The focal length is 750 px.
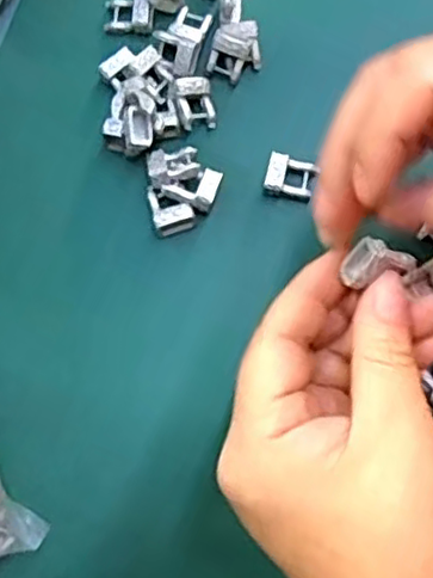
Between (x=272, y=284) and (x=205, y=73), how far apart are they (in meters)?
0.10

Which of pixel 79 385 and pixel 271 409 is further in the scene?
pixel 79 385

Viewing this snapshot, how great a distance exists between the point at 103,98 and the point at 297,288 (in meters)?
0.14

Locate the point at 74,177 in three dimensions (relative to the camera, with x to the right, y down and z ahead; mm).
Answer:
(-61, -49, 327)

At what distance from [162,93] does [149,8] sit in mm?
41

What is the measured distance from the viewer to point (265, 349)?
240mm

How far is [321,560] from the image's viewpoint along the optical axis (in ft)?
0.73

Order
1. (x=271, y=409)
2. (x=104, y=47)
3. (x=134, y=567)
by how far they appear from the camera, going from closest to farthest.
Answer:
(x=271, y=409)
(x=134, y=567)
(x=104, y=47)

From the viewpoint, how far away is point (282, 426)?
8.99 inches

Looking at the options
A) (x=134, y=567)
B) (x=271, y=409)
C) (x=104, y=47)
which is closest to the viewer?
(x=271, y=409)

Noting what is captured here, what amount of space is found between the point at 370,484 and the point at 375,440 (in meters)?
0.01

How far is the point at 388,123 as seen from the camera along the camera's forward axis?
8.21 inches

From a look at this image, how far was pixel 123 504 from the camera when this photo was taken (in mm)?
301

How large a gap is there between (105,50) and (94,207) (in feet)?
0.24

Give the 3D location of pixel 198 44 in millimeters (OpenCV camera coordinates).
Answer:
(-8, -108, 320)

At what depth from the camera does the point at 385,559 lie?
0.714 feet

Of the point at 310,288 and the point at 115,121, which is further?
the point at 115,121

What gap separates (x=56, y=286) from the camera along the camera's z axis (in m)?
0.32

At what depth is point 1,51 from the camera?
0.34m

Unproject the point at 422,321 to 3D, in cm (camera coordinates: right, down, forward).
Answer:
(7.0, 1.1, 25.4)

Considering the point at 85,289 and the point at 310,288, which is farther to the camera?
the point at 85,289

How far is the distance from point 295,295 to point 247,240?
0.08 meters

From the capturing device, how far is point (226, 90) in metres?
0.33
